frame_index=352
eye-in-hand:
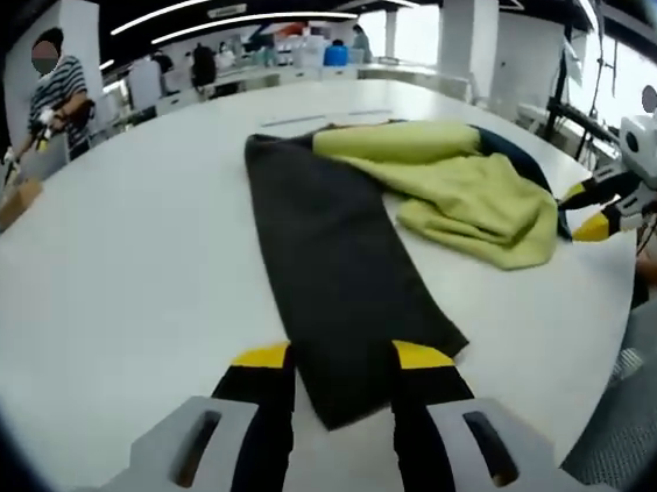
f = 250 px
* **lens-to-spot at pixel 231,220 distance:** 21.3 centimetres.
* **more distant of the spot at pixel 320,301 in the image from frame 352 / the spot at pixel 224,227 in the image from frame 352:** The spot at pixel 224,227 in the image from frame 352.
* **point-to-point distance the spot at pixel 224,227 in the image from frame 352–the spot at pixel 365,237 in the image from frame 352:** 12.4 centimetres.
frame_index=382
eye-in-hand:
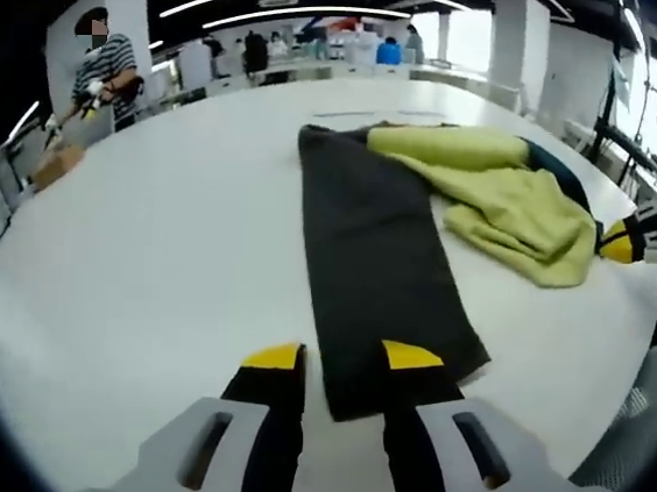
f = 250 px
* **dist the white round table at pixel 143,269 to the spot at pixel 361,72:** 240.2 centimetres.
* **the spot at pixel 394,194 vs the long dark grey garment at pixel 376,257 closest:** The long dark grey garment at pixel 376,257.
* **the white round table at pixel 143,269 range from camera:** 18.4 centimetres.
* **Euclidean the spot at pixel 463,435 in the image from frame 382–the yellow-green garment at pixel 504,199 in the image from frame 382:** 22.5 centimetres.
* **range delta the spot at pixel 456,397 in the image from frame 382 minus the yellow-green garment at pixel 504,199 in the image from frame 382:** -13.2 centimetres.
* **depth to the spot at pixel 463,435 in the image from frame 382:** 4.5 centimetres.
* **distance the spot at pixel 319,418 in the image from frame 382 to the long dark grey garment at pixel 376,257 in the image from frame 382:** 10.8 centimetres.
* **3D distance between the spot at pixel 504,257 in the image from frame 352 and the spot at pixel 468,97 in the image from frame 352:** 356.7 centimetres.
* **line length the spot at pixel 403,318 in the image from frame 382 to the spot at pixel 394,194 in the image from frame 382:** 11.4 centimetres.
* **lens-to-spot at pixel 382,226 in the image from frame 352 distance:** 19.4 centimetres.
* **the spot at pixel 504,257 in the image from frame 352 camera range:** 16.1 centimetres.
